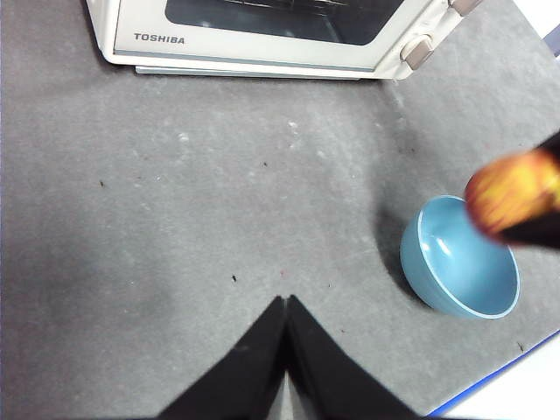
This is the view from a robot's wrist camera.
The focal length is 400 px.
1. How far laterally do the gripper fingers have to travel to be aligned with the bowl @ (460,267)? I need it in millimeters. Leave out the unit. Positive means right.
185
2. Estimate the straight-line distance from the gripper tips to the blurred apple @ (514,190). I need it in millimeters. Leave out the unit.
220
3. What is the remaining forward travel for the fingers to reach the bowl @ (460,267)? I need it in millimeters. Leave out the unit.
273
